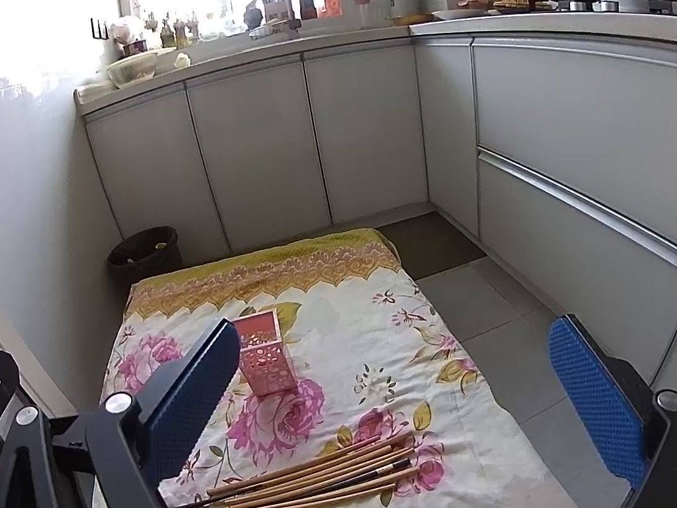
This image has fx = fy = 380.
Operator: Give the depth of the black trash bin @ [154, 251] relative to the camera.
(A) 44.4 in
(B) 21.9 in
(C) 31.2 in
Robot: A
